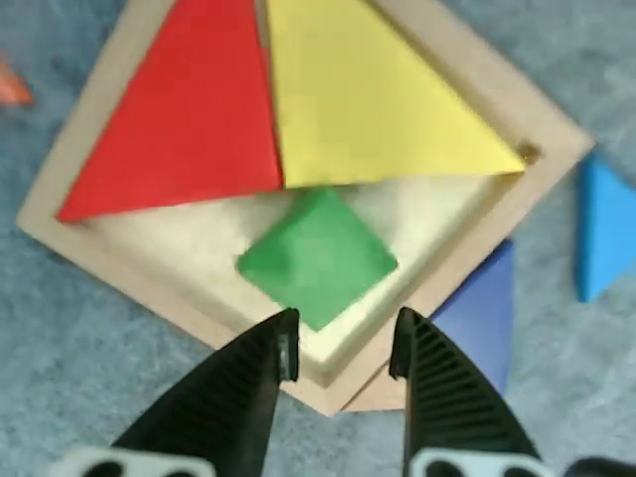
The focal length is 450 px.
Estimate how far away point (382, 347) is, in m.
0.15
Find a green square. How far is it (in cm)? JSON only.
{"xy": [318, 255], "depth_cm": 13.2}
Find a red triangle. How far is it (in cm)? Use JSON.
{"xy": [189, 119], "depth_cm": 12.1}
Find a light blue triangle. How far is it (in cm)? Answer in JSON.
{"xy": [605, 229], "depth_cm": 13.4}
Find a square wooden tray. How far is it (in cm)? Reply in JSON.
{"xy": [93, 243], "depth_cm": 13.5}
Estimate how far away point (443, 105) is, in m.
0.12
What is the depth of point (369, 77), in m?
0.12
